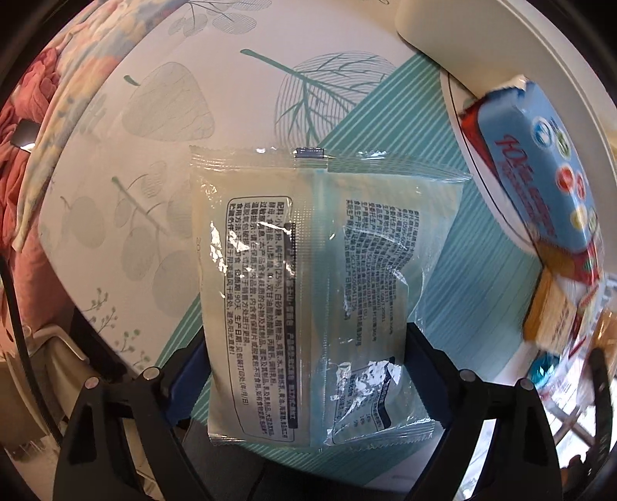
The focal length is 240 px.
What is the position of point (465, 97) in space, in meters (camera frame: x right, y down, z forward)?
(0.099, -0.103, 0.096)

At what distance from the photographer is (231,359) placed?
0.08 metres

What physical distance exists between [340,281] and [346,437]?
7.3cm

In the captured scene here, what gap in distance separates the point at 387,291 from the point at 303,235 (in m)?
0.04

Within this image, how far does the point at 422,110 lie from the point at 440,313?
11.2 cm

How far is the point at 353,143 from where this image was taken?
0.333 ft

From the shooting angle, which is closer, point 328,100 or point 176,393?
point 176,393

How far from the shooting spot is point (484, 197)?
105mm

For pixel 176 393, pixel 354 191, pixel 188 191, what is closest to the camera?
pixel 176 393

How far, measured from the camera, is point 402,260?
8.9cm

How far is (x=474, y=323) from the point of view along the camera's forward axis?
0.382 ft

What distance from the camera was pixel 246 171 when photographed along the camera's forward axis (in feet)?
0.27

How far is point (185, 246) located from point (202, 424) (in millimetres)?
120

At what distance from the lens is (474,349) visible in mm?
119

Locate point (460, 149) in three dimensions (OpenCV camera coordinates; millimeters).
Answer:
(86, -63, 101)

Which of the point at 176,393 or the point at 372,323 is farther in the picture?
the point at 372,323

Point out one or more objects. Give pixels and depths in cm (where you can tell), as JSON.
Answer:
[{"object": "brownish packet", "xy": [551, 312]}, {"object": "pale printed snack packet", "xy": [308, 269], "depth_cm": 8.0}]

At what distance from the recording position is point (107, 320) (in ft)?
0.37
